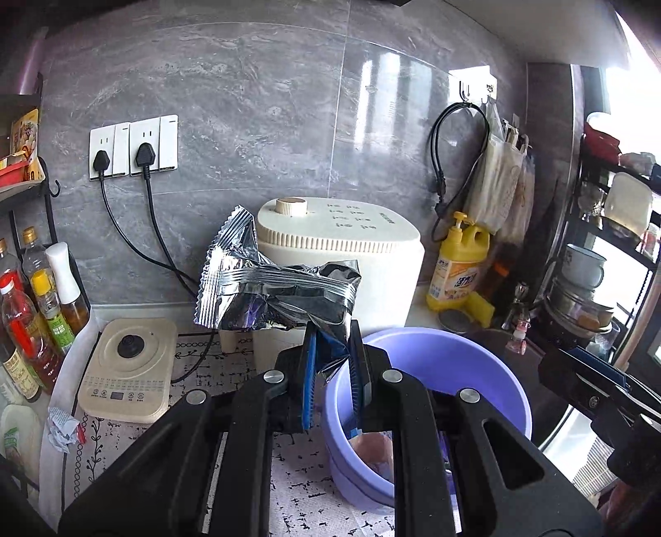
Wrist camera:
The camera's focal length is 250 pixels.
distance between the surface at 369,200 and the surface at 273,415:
45 cm.
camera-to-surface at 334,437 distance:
14 cm.
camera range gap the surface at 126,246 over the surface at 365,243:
12 cm.
